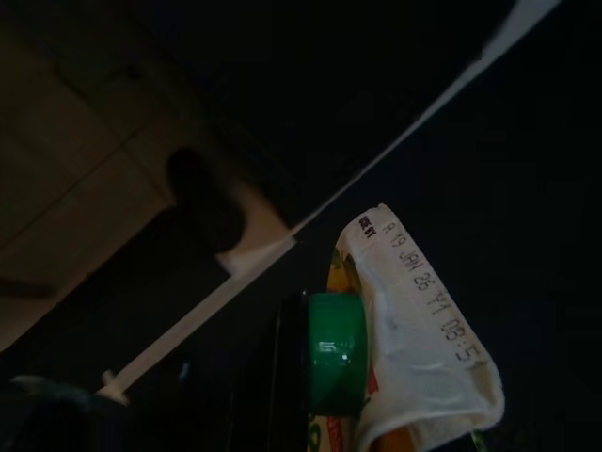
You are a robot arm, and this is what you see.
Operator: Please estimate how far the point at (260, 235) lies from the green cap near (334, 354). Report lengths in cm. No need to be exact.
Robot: Just about 60 centimeters.
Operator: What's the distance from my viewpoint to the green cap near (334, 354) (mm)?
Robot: Maybe 80 millimeters.
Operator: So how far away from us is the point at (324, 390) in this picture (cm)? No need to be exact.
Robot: 8 centimeters from the camera.
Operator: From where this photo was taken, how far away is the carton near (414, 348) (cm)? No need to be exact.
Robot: Roughly 7 centimeters from the viewpoint.
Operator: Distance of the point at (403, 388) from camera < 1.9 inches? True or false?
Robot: False.
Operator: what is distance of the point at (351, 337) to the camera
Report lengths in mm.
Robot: Looks like 82 millimeters.
